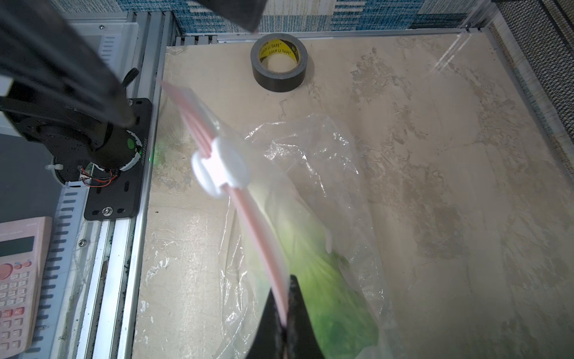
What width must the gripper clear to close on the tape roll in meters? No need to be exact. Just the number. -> 0.10
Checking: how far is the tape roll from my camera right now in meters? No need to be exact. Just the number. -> 0.40
